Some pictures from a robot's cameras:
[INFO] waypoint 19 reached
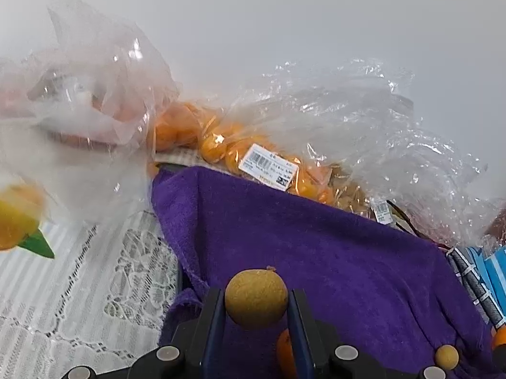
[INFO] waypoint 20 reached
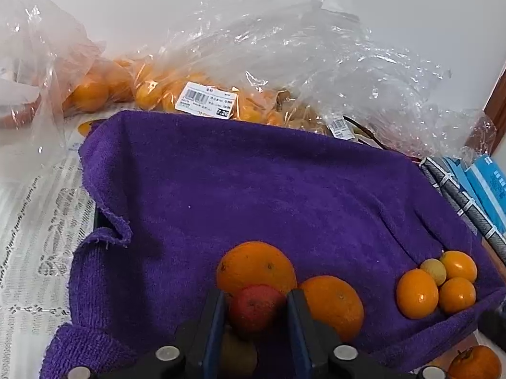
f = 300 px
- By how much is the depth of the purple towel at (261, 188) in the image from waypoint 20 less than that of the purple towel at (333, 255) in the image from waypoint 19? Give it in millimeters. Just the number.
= 44
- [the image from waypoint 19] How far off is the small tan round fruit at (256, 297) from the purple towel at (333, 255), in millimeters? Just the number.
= 188
